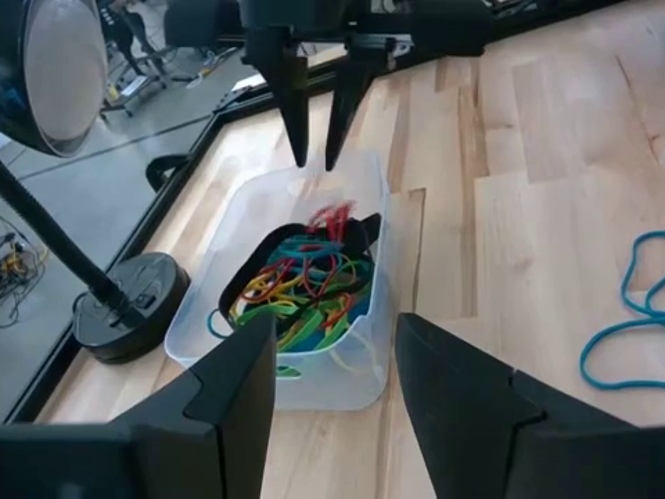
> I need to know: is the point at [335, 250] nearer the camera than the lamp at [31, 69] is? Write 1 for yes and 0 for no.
0
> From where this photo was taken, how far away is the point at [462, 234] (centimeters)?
37.7cm
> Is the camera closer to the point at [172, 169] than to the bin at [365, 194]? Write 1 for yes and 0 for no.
0
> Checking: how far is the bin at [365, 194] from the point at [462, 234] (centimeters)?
12.3cm
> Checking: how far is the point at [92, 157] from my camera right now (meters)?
3.811m
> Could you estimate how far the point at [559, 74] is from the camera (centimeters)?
48.8cm
